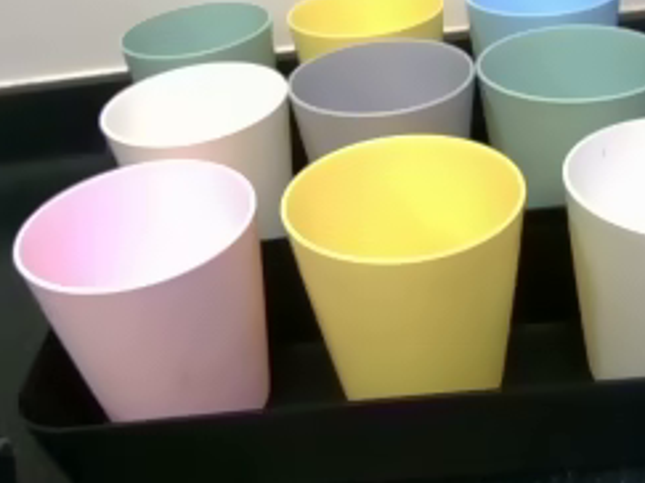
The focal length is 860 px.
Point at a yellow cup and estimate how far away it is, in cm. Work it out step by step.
Location: (404, 205)
Opposite edges: (398, 136), (419, 395)
Apparent size = √((419 − 398)² + (395 − 136)²) = 260 px
True size ≈ 8.8 cm
Distance from the camera = focal length × true size / apparent size = 860 × 8.8 / 260 = 29.1 cm
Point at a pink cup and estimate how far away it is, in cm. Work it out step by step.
Location: (139, 245)
Opposite edges: (129, 169), (154, 417)
Apparent size = √((154 − 129)² + (417 − 169)²) = 249 px
True size ≈ 8.4 cm
Distance from the camera = focal length × true size / apparent size = 860 × 8.4 / 249 = 29.0 cm
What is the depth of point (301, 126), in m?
0.35
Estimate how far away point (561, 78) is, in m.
0.37
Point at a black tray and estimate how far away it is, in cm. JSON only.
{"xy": [564, 420], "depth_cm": 26.8}
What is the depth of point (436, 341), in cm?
25.8
